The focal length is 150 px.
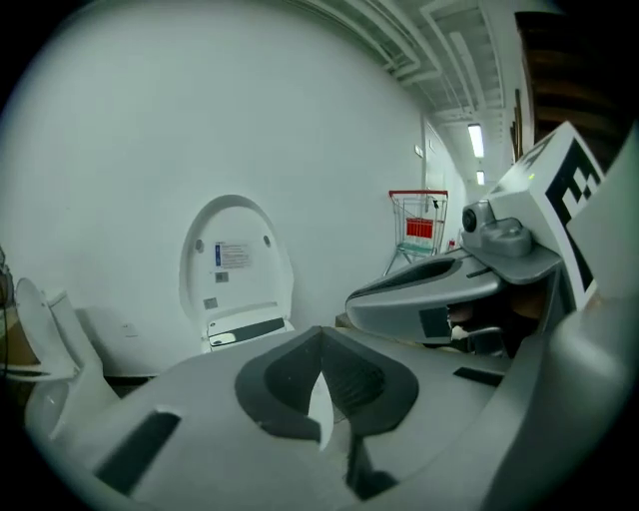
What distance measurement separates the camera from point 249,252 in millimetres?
594

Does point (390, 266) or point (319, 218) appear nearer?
point (319, 218)

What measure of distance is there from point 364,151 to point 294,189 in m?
0.636

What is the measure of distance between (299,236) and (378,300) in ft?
2.440

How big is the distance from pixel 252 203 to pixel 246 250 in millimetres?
194

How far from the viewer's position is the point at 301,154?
2.293ft

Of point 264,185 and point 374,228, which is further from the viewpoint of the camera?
point 374,228

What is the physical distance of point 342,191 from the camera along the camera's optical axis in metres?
0.892

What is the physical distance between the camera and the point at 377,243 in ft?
3.931

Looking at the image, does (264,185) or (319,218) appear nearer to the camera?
(264,185)

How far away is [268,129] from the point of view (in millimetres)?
580

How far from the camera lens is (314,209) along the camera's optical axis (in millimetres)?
808

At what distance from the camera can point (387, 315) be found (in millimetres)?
70

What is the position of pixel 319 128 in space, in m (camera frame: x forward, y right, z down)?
(0.716, -0.005, -0.709)

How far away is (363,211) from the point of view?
40.56 inches

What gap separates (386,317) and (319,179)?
84.2 centimetres

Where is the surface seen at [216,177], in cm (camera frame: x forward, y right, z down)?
(51.9, -43.1, -31.7)

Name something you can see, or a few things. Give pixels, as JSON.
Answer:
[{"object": "red shopping cart", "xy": [420, 216]}]
